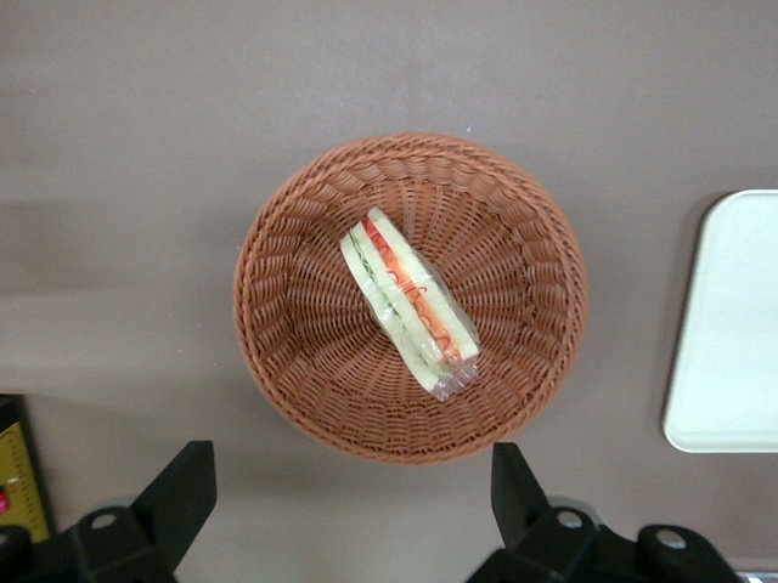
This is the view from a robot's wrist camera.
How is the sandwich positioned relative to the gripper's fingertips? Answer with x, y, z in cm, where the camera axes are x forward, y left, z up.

(18.1, -2.3, 4.7)

